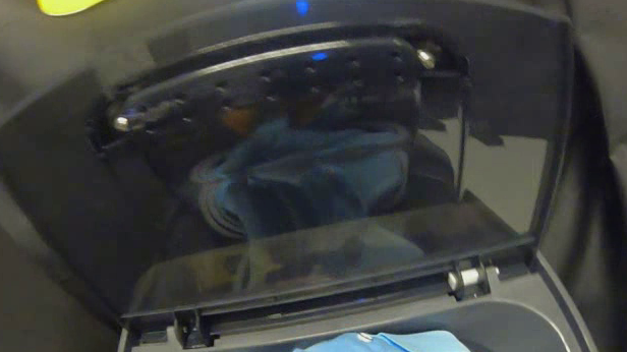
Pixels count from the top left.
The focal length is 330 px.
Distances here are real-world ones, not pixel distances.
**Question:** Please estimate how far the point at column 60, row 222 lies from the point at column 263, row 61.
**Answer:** 188 mm

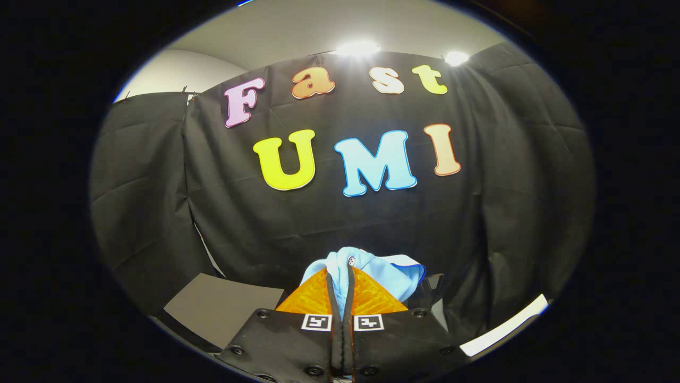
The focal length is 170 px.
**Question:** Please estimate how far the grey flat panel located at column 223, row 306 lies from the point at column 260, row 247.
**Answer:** 565 mm

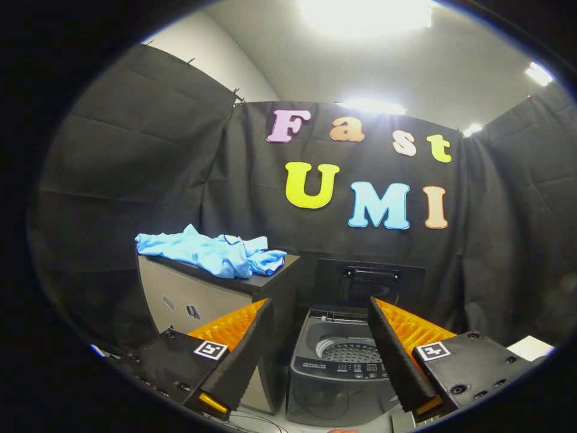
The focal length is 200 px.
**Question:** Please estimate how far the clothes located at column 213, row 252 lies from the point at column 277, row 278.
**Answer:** 151 mm

